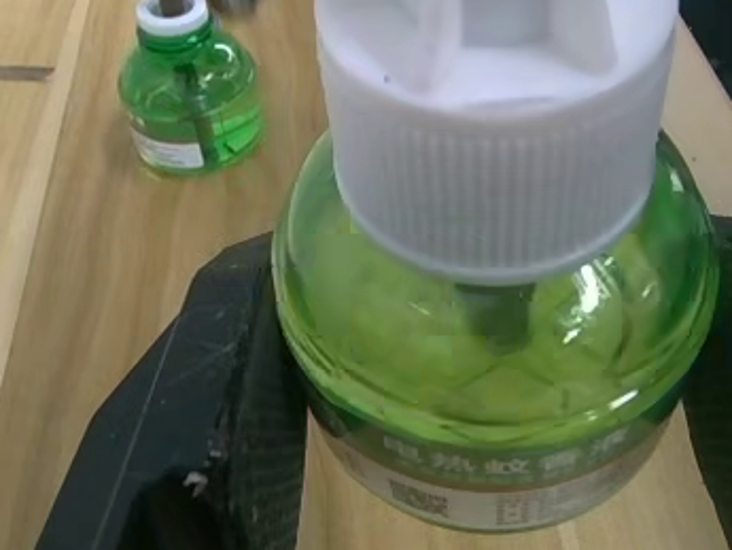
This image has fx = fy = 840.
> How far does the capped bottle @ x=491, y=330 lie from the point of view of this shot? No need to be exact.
approximately 7 centimeters
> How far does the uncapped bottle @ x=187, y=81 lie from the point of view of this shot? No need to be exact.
approximately 26 centimeters
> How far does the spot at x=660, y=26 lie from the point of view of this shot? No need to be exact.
approximately 6 centimeters
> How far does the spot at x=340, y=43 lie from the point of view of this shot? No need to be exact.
approximately 6 centimeters
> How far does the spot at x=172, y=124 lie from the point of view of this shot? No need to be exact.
approximately 26 centimeters
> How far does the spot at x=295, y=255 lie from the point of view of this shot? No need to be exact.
approximately 8 centimeters
